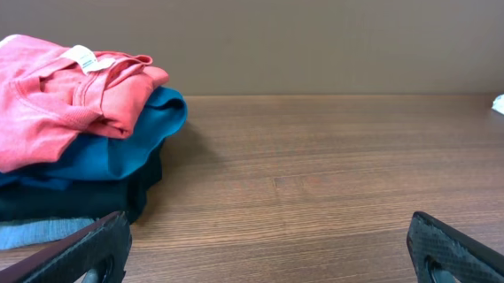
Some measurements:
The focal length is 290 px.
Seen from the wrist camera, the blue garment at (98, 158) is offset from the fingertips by 6.3in left.
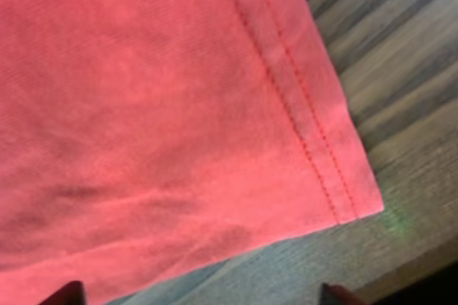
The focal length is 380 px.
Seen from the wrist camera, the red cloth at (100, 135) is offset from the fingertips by 1.1in left.
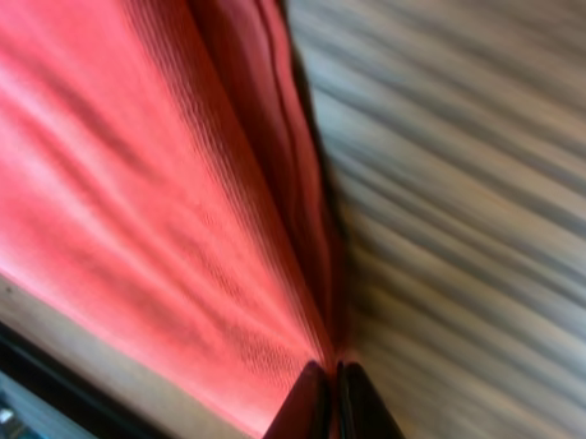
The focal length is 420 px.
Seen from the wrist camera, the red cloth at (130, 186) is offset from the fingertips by 2.0in left.
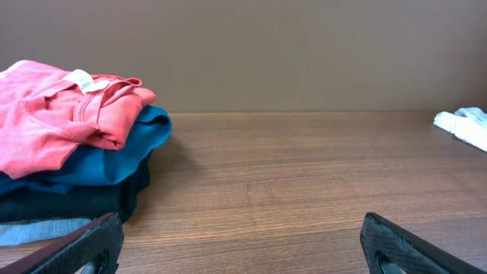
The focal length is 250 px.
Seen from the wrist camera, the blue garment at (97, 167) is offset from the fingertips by 6.2in left.
